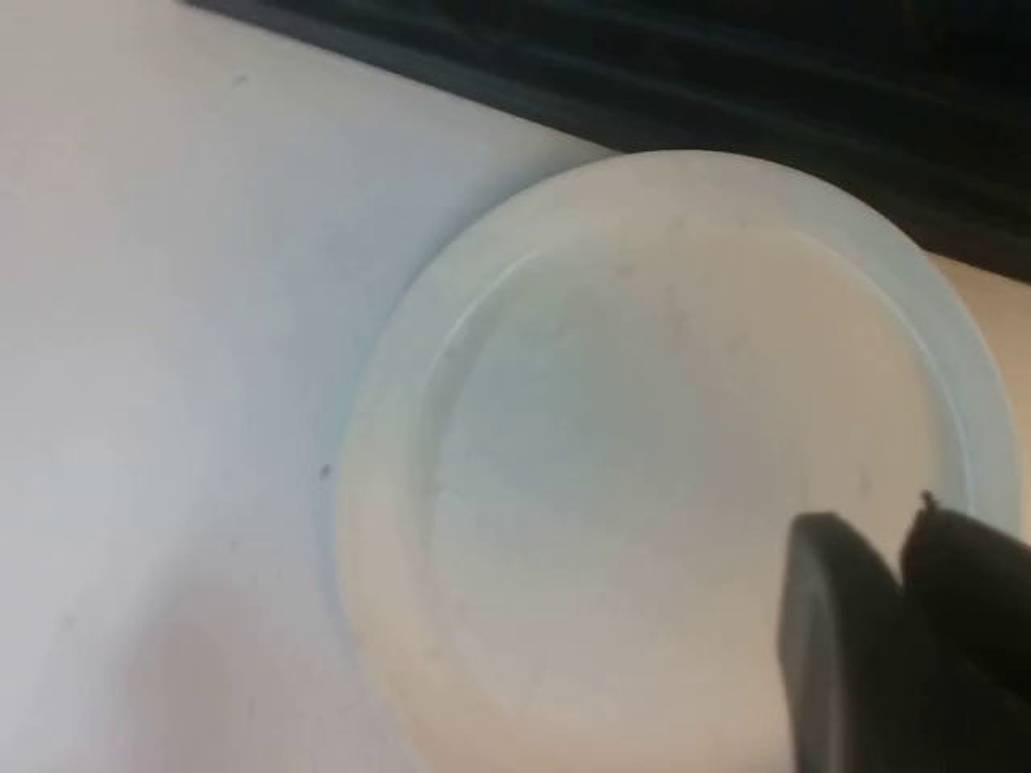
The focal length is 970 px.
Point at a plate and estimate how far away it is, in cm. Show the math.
Position in the image: (674, 353)
Edge pixels: (342, 462), (1017, 462)
Size in the image = 1017 − 342 = 675 px
Actual size ≈ 19.1 cm
Distance from the camera = focal length × actual size / size in the image = 970 × 19.1 / 675 = 27.4 cm
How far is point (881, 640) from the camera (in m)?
0.084
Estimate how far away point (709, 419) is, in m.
0.271
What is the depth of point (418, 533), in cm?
30.2
